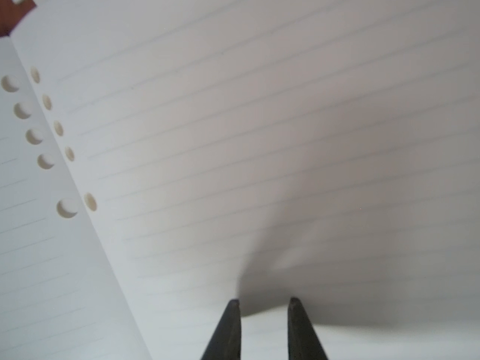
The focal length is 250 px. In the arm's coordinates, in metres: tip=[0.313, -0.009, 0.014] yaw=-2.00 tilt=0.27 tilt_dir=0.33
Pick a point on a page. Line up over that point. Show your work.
Page: pixel (28, 326)
Where the gripper would land: (272, 308)
Gap right in the picture ≈ -0.125 m
Gap up in the picture ≈ -0.030 m
Picture right, in the arm's axes = (cos(yaw), sin(yaw)) = (cos(-2.00), sin(-2.00)) = (-0.416, -0.909)
Picture up, in the arm's axes = (-sin(yaw), cos(yaw)) = (0.909, -0.416)
Move = gap right × picture right + gap up × picture up = -0.125 × (-0.416, -0.909) + (-0.030) × (0.909, -0.416) = (0.025, 0.126) m
Target = tip + move = (0.313, -0.009) + (0.025, 0.126) = (0.338, 0.117) m
Distance to move = √(0.025² + 0.126²) = 0.128 m
Lined up to begin with (within 0.02 m)? 0.128 ≥ 0.02, so no
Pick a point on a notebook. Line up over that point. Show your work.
Notebook: pixel (242, 125)
Where the gripper would land: (272, 308)
Gap right in the picture ≈ -0.011 m
Gap up in the picture ≈ 0.067 m
Picture right, in the arm's axes = (cos(yaw), sin(yaw)) = (cos(-2.00), sin(-2.00)) = (-0.416, -0.909)
Picture up, in the arm's axes = (-sin(yaw), cos(yaw)) = (0.909, -0.416)
Move = gap right × picture right + gap up × picture up = -0.011 × (-0.416, -0.909) + 0.067 × (0.909, -0.416) = (0.065, -0.018) m
Target = tip + move = (0.313, -0.009) + (0.065, -0.018) = (0.378, -0.027) m
Distance to move = √(0.065² + (-0.018)²) = 0.067 m
Lined up to begin with (within 0.02 m)? 0.067 ≥ 0.02, so no
